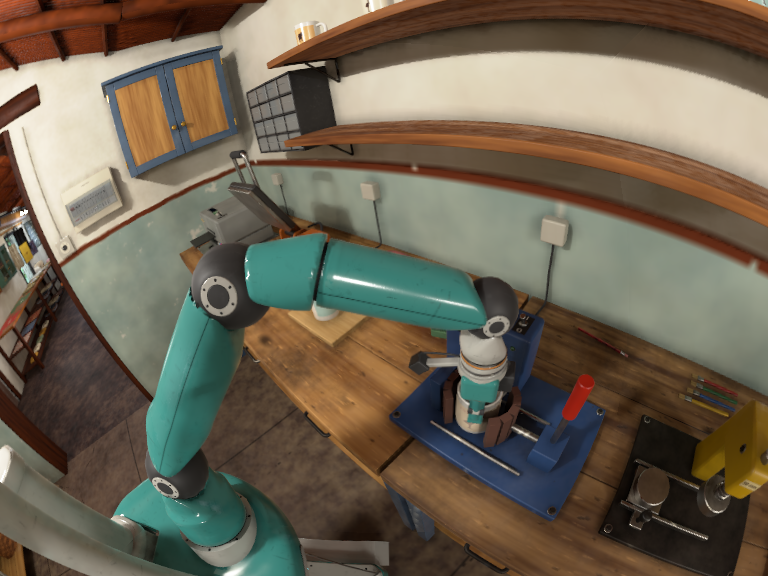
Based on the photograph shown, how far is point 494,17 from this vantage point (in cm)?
45.8

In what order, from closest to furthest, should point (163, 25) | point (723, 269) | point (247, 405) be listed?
point (723, 269)
point (163, 25)
point (247, 405)

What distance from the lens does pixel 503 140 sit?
0.455 metres

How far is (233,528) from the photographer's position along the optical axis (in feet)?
1.205

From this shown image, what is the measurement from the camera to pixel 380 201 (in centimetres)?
112.0

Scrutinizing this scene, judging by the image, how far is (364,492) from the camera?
122.3 cm

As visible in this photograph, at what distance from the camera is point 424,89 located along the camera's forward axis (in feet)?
2.423

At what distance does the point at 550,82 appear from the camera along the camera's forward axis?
50.8 cm

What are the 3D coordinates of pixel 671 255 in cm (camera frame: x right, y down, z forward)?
(64.7, -7.3, 48.8)

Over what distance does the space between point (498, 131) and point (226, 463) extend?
187.9 cm

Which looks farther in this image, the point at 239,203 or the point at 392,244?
the point at 239,203

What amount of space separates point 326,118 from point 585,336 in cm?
109.5

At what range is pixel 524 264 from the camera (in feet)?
2.693

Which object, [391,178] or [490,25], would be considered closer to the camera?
[490,25]

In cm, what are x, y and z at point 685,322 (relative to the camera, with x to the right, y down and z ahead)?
(74.5, 8.5, 51.1)

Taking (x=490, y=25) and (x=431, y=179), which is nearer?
(x=490, y=25)

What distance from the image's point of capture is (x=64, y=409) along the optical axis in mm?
1660

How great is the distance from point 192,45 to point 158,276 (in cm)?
141.3

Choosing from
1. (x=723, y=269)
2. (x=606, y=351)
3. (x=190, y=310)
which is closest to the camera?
(x=190, y=310)

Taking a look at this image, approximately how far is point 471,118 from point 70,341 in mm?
4836

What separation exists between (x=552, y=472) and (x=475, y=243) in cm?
67.0

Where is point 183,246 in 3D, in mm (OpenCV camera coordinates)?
(-1228, -254, 1628)

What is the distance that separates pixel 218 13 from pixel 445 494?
207.6cm
